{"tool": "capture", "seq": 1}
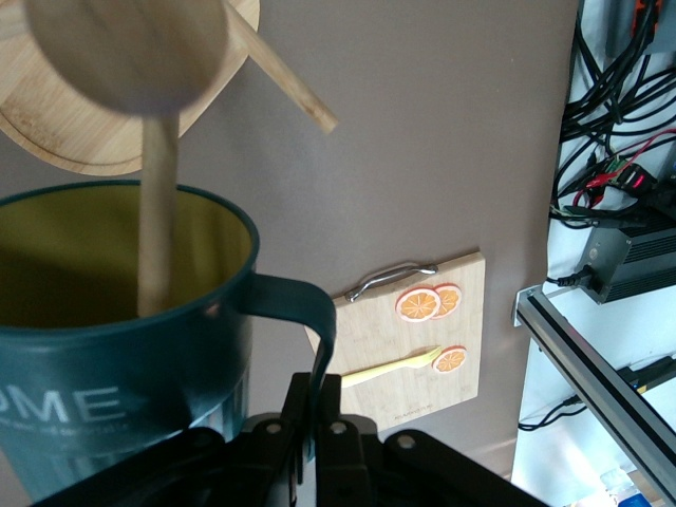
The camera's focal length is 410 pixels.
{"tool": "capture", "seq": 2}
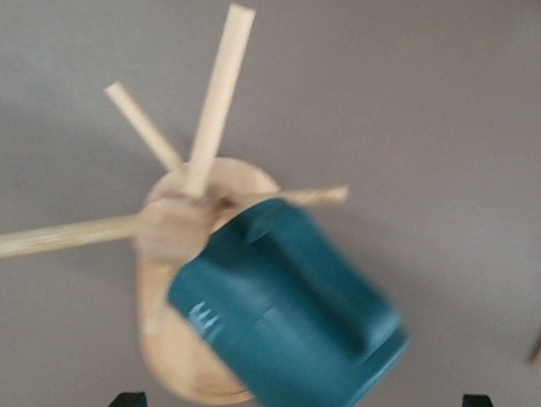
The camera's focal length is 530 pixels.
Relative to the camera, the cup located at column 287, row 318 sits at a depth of 23 centimeters.
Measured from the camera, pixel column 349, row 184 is 48 centimeters away.
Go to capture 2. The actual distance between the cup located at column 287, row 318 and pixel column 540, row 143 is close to 38 centimeters.
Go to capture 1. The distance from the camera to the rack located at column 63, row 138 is 31 centimeters.
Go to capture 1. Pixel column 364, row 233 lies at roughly 46 centimeters from the camera.
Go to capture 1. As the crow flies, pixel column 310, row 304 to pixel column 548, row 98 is 40 centimeters.
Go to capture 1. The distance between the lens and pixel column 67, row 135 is 31 centimeters.
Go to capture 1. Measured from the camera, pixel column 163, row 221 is 12 centimeters away.
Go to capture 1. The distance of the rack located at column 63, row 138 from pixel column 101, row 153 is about 3 centimeters.
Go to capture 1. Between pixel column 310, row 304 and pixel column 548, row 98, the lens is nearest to pixel column 310, row 304.
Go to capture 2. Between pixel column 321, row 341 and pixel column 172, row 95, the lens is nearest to pixel column 321, row 341.
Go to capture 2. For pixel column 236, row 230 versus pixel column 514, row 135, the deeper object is pixel column 514, row 135.
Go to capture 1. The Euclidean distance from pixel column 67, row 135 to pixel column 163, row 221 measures 26 centimeters.
